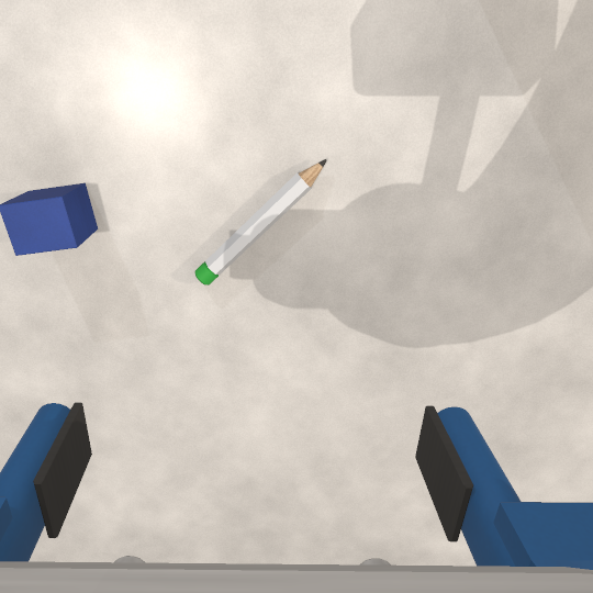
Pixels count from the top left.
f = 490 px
To aim the TCP right at the block at (x=48, y=219), is that up or down in the image?

up

left or right of the gripper, the block at (x=48, y=219)?

left

In the photo, does the point at (x=78, y=541) appear to the left of the hand? Yes or no?

yes

In image space from the wrist cam, does the gripper go up or down toward the point at (x=78, y=541)?

down

Is the gap between the fingertips and the pencil at (x=258, y=224) smaller than 8 cm? Yes or no?

no

Tool tip moves 6 cm along its heading. Still short of the block at (x=48, y=219) afterwards? Yes or no?

yes

